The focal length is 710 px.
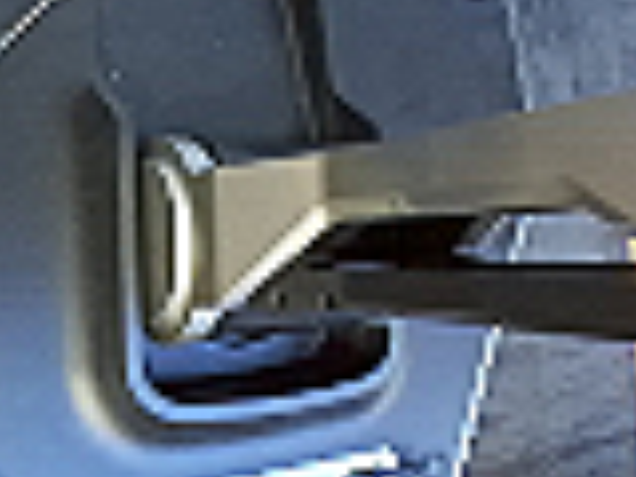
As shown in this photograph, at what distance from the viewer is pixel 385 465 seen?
0.553m

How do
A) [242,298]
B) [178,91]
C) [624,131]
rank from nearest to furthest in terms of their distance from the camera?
[624,131] → [242,298] → [178,91]

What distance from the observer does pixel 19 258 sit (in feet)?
1.337

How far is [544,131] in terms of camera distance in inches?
9.32

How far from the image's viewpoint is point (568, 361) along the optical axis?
3.938ft

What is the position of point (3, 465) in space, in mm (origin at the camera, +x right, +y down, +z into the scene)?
(-179, 131, 385)

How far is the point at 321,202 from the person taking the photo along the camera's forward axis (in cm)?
32.2

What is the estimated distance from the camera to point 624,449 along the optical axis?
4.157 ft

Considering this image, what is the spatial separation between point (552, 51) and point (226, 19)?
2.579 ft

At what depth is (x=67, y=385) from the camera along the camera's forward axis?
412 millimetres

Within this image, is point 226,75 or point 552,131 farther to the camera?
point 226,75

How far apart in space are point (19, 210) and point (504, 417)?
876 millimetres

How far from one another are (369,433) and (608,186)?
36.6cm

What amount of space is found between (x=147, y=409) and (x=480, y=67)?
44.7 cm

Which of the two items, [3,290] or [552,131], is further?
[3,290]

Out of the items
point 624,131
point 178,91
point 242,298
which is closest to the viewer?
point 624,131

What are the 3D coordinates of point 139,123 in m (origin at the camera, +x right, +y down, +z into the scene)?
(-0.127, -0.082, 0.495)

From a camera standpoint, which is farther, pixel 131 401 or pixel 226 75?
pixel 226 75

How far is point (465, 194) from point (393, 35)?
1.312ft

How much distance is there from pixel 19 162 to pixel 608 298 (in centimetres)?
32.9

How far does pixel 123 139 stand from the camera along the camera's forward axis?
1.378 ft

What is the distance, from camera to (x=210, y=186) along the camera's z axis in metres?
0.378

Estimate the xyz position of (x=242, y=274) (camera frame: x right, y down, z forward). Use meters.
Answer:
(-0.038, 0.018, 0.356)
